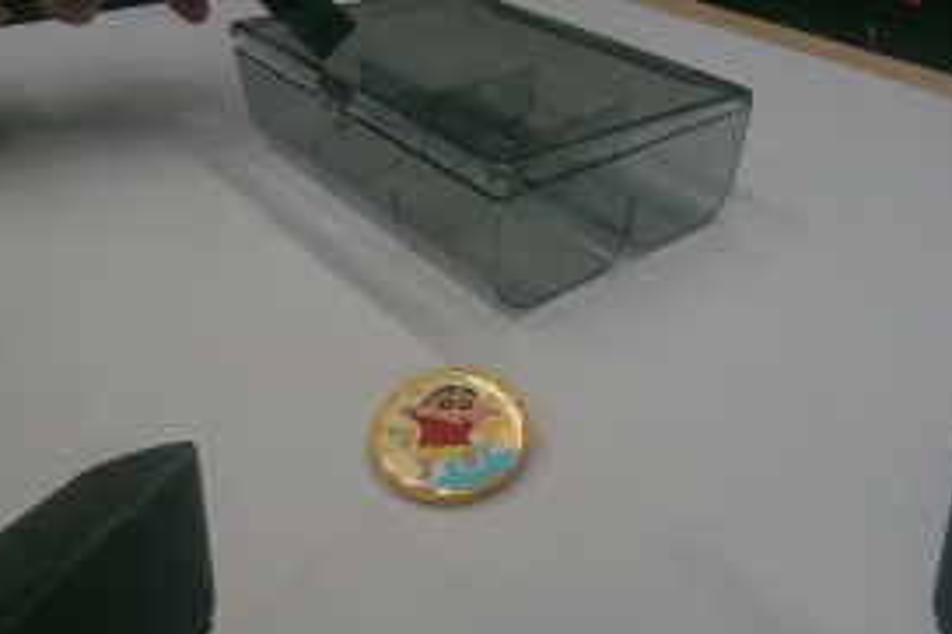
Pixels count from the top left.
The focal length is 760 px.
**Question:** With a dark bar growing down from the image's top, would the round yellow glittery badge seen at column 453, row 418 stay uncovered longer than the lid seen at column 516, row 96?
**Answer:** Yes

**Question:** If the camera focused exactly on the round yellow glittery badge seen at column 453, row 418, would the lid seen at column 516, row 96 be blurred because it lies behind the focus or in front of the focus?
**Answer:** Behind the focus

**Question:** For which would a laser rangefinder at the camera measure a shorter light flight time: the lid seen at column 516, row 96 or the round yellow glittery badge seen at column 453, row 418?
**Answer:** The round yellow glittery badge

